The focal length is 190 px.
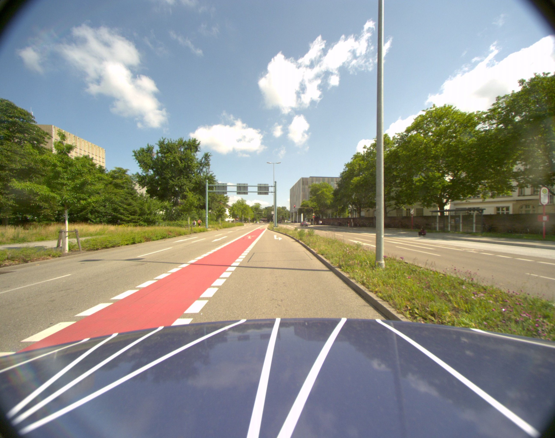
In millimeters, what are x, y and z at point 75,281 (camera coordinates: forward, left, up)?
(5860, 6094, -1821)

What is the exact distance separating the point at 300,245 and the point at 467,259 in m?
7.87

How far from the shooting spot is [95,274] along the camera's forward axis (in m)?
6.65

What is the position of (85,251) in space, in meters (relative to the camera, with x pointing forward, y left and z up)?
(10.80, 10.69, -1.66)

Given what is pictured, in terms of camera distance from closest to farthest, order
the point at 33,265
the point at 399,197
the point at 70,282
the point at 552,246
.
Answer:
1. the point at 70,282
2. the point at 33,265
3. the point at 552,246
4. the point at 399,197

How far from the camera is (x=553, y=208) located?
36458 mm

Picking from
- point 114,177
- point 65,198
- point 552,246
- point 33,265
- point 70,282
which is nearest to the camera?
point 70,282

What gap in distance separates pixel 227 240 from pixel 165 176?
27.5 metres

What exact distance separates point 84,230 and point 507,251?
3169 centimetres

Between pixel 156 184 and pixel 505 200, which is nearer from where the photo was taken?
pixel 156 184

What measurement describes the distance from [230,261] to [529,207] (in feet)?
210

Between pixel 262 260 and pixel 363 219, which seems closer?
pixel 262 260

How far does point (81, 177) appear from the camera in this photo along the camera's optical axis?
1038cm

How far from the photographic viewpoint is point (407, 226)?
33.6 meters

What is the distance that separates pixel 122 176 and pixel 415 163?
1883 inches

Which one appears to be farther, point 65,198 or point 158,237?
point 158,237

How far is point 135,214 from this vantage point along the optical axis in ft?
94.6

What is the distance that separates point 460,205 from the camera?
4918 cm

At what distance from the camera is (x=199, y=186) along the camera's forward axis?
41.9m

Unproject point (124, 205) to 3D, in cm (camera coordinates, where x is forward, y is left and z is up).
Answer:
(2844, 2254, 230)

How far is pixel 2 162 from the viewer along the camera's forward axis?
14.5 m

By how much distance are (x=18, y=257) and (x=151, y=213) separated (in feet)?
78.7

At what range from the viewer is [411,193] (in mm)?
27356
